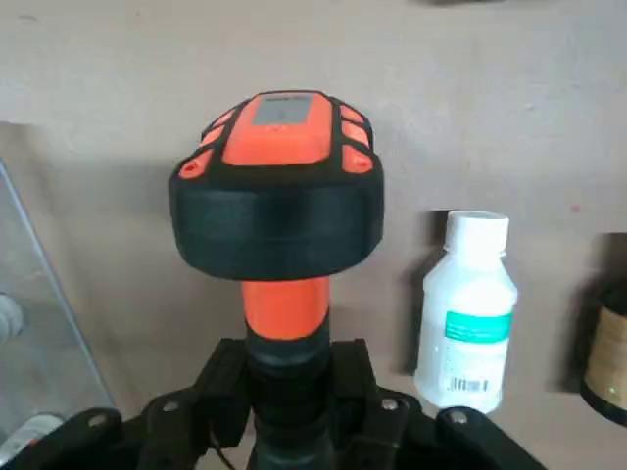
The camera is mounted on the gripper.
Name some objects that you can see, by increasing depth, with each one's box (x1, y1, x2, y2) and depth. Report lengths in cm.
1. white bottle cap: [445, 211, 509, 256]; 18.0 cm
2. white plastic bottle: [414, 211, 517, 413]; 18.0 cm
3. white plastic bottle: [0, 413, 63, 467]; 23.0 cm
4. clear plastic container: [0, 160, 112, 439]; 23.4 cm

